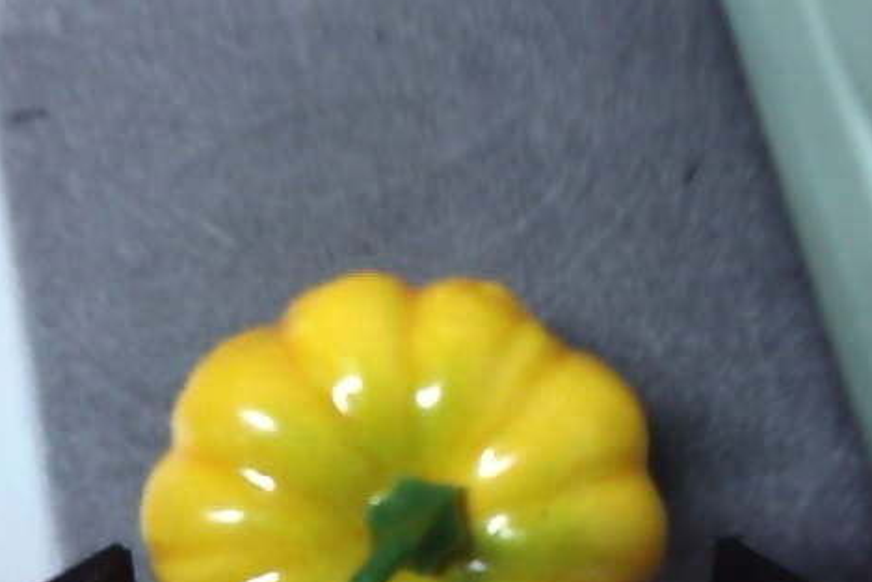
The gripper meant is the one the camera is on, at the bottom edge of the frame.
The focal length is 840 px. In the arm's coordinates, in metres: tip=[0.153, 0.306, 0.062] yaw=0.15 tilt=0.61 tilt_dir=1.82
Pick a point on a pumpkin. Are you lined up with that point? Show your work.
Pumpkin: pixel (404, 530)
Going straight down, the gripper lands at: (428, 570)
Gap right in the picture: about -0.002 m
Gap up in the picture: about 0.004 m
Picture right, in the arm's axes = (cos(yaw), sin(yaw)) = (cos(0.15), sin(0.15)) = (0.989, 0.149)
Picture up, in the arm's axes = (-sin(yaw), cos(yaw)) = (-0.149, 0.989)
Move = gap right * picture right + gap up * picture up = -0.002 * (0.989, 0.149) + 0.004 * (-0.149, 0.989) = (-0.003, 0.004) m
Goal = tip + move = (0.153, 0.306) + (-0.003, 0.004) = (0.150, 0.310) m
Distance to move = sqrt((-0.003)^2 + 0.004^2) = 0.005 m
Lined up (within 0.02 m)? 0.005 < 0.02, so yes
